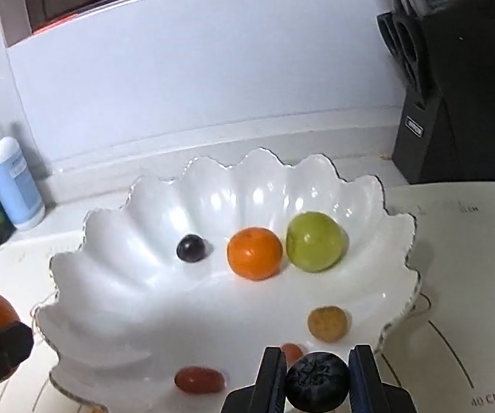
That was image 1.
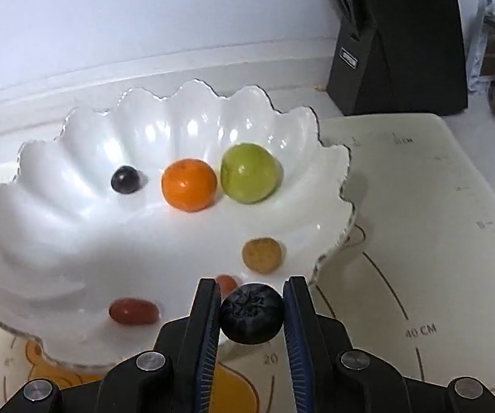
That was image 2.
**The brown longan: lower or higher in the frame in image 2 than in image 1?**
higher

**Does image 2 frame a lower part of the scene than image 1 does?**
yes

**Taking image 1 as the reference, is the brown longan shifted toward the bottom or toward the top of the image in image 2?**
toward the top

